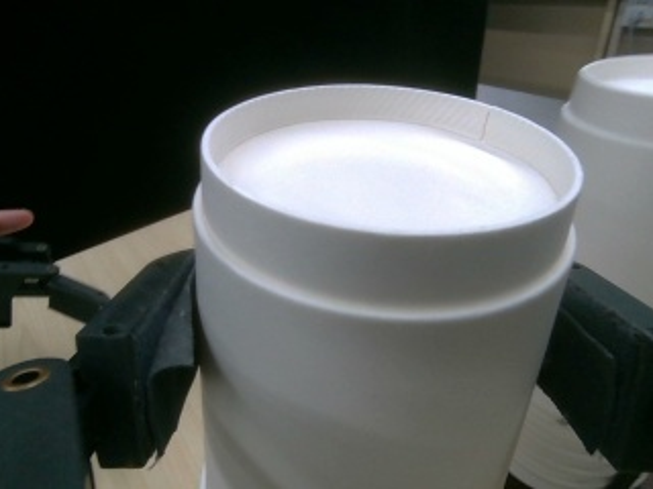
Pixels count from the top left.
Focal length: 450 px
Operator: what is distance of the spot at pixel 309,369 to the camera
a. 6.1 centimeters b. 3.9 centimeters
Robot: a
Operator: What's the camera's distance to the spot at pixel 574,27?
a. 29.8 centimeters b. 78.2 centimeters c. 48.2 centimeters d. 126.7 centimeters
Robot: d
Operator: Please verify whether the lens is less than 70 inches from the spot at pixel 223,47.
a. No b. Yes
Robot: b
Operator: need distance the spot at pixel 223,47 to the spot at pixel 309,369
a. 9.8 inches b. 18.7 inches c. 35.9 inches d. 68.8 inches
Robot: c
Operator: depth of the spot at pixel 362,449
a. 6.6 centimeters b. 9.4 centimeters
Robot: a
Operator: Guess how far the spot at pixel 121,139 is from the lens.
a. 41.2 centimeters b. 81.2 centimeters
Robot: b
